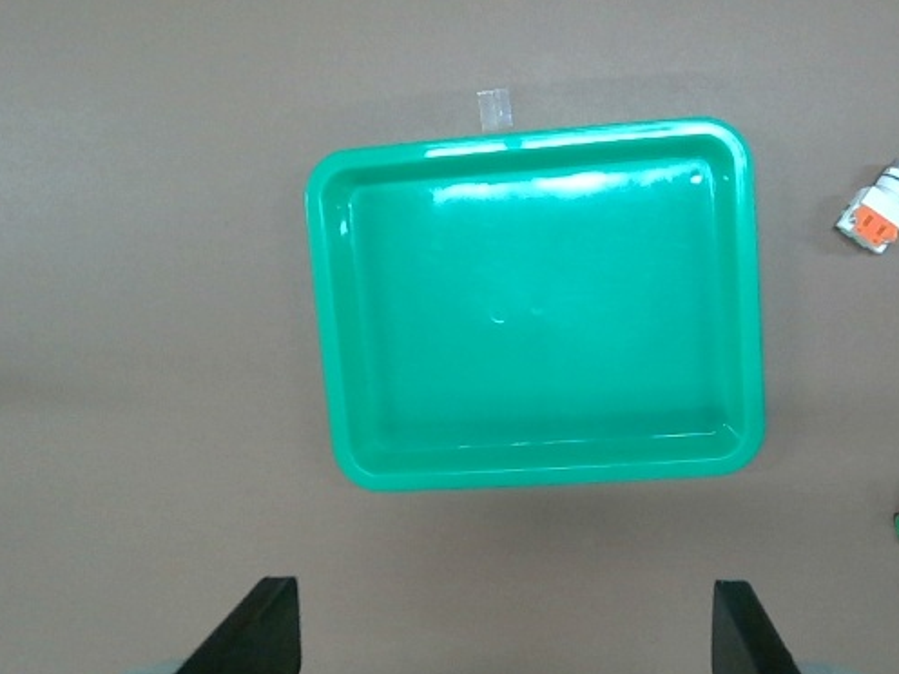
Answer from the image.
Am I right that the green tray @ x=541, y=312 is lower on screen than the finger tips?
no
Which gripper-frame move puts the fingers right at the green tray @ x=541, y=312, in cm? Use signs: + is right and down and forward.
(0.0, -4.2, 39.2)
